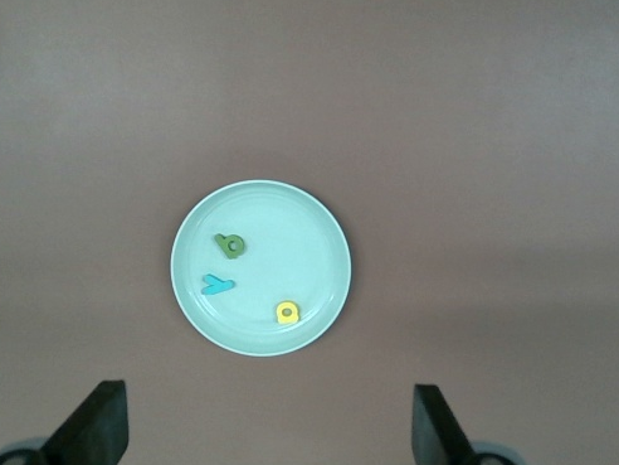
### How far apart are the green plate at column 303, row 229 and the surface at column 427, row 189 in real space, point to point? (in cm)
14.5

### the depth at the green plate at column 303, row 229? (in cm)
54.7

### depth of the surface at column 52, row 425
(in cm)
59.8

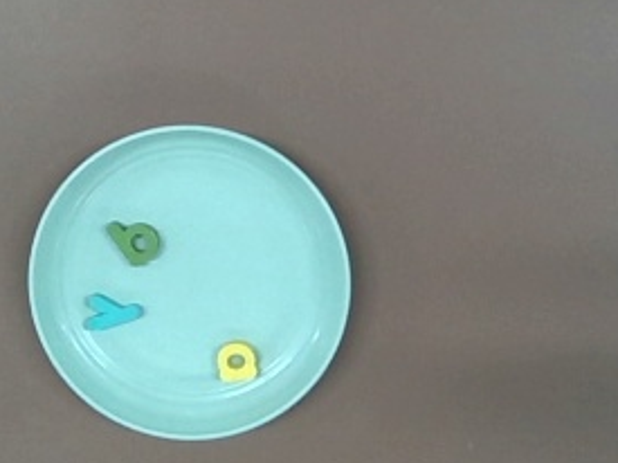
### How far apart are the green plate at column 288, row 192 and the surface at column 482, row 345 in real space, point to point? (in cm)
16.1

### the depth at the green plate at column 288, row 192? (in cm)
53.7

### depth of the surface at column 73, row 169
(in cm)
54.5

